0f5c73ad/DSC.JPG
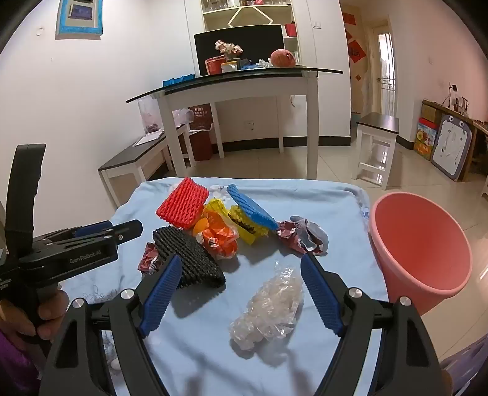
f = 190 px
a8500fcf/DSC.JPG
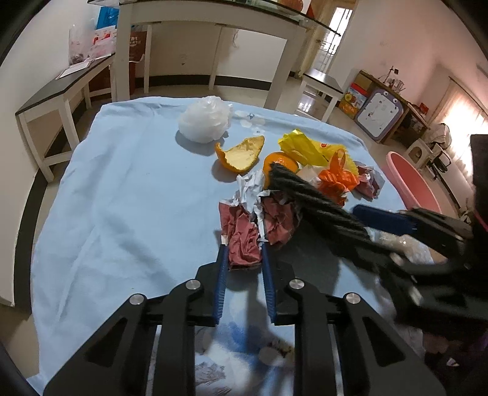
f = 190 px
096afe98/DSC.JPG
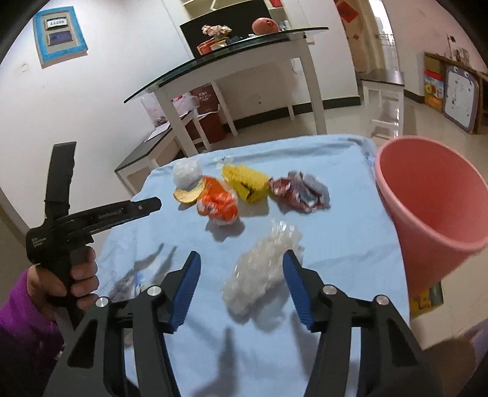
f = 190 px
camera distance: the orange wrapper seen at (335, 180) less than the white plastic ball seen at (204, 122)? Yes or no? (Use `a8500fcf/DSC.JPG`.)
yes

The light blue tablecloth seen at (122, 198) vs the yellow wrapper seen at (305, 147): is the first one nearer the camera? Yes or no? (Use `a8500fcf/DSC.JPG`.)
yes

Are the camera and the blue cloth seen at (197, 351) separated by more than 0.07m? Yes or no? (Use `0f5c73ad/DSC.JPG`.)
yes

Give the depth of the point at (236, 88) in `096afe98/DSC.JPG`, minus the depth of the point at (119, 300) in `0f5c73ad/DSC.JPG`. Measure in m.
1.523m

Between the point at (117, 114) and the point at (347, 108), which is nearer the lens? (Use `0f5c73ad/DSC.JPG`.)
the point at (117, 114)

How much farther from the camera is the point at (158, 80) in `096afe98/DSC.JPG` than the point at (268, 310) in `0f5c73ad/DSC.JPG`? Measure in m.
0.333m

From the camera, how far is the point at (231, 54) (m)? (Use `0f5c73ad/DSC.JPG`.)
roughly 1.113m

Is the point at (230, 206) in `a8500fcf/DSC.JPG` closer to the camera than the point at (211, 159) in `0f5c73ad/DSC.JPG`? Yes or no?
yes

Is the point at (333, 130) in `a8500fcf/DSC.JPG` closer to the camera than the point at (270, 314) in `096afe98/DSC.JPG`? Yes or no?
no

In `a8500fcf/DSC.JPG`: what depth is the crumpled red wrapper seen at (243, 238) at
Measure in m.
roughly 0.126m

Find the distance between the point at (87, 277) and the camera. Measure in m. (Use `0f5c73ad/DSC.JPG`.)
roughly 0.226m

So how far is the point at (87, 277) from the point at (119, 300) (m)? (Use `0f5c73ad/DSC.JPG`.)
roughly 0.293m

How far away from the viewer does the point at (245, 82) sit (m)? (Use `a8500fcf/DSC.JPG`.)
roughly 1.669m

